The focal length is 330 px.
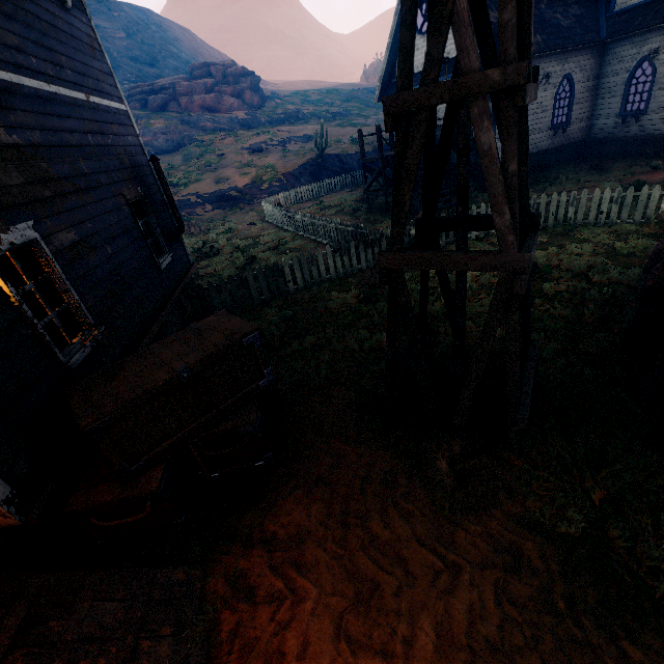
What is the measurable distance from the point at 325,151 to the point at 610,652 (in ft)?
103

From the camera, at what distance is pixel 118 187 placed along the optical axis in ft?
22.0

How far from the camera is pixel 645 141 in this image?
50.1ft

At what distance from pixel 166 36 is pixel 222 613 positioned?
85.9 m

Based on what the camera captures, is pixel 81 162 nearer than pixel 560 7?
Yes

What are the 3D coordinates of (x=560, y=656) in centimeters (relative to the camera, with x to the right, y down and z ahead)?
(173, 245, 250)

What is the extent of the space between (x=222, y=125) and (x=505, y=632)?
47875 mm

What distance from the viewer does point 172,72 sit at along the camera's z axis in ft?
177

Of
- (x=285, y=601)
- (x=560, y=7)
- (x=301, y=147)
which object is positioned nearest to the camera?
(x=285, y=601)

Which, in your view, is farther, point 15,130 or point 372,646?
point 15,130

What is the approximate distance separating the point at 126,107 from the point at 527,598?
37.3ft

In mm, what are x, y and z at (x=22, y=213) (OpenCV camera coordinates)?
(-3844, -1475, 4121)

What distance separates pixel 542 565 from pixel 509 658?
31.3 inches

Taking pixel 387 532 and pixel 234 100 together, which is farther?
pixel 234 100

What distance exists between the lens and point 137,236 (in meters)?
6.99

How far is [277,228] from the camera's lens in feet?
54.3

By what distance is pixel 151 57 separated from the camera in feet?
180

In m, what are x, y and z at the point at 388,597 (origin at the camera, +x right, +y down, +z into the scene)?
(0.49, 2.31, 2.89)

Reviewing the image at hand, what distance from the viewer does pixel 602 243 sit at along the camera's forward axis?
8.52 meters

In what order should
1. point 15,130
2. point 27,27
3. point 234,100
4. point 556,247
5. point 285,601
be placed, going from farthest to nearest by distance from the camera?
1. point 234,100
2. point 556,247
3. point 27,27
4. point 15,130
5. point 285,601

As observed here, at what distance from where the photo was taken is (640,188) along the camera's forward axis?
10.9m

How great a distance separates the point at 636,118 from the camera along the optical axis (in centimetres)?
1512

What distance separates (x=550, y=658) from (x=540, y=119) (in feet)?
67.0
